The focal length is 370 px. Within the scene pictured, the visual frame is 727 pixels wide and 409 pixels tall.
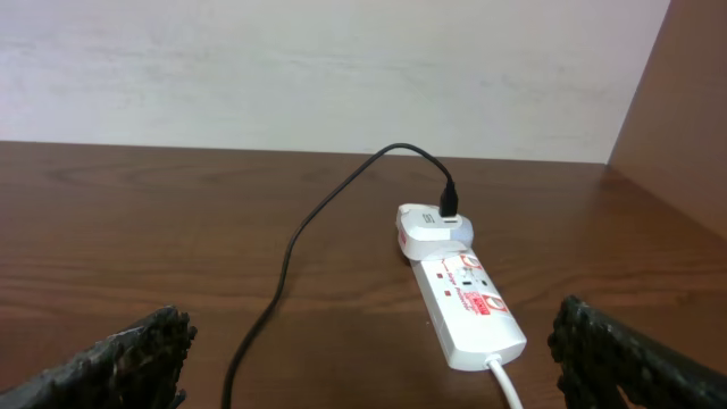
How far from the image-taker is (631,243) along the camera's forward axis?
1.519 feet

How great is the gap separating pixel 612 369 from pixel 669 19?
746 millimetres

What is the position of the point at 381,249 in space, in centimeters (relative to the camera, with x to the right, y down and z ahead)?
(2.3, 5.1, 40.7)

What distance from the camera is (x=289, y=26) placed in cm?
52.0

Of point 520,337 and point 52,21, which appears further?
point 52,21

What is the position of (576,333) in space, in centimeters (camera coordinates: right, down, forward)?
(5.0, 3.0, 8.5)

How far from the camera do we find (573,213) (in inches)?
20.53

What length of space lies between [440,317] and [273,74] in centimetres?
42.5

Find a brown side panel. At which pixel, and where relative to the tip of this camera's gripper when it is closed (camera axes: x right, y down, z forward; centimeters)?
[682, 114], offset (49.5, -17.1, 46.5)

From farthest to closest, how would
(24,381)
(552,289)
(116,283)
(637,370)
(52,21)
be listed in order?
(52,21), (552,289), (116,283), (24,381), (637,370)

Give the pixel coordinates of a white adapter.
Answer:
(432, 227)

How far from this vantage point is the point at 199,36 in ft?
1.682

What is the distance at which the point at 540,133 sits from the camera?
656 mm

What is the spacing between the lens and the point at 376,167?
1.939 feet

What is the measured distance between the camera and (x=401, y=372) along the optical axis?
0.912 feet

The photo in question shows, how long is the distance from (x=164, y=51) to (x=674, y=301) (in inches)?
27.23

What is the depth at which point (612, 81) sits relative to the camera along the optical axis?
622mm

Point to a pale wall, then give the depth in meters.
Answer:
(318, 68), 0.554 meters

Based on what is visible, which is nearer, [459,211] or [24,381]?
[24,381]

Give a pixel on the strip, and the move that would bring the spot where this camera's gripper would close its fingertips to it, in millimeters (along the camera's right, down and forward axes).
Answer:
(468, 301), offset (92, 49, 216)

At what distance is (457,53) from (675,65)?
0.343 metres
